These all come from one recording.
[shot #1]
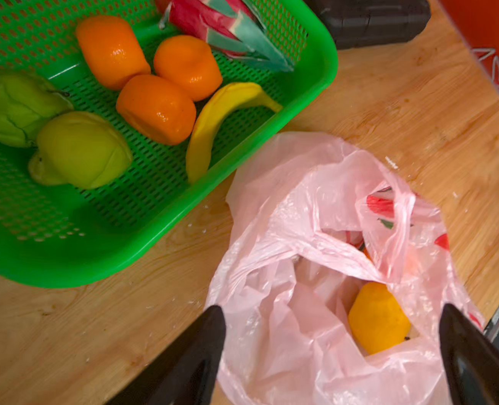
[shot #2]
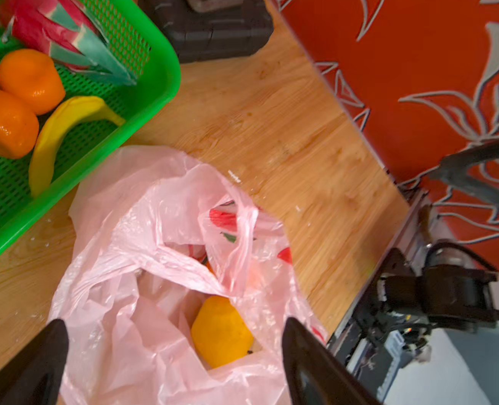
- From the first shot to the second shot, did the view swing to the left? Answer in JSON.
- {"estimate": "no"}
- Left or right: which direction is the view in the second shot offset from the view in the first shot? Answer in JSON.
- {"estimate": "right"}
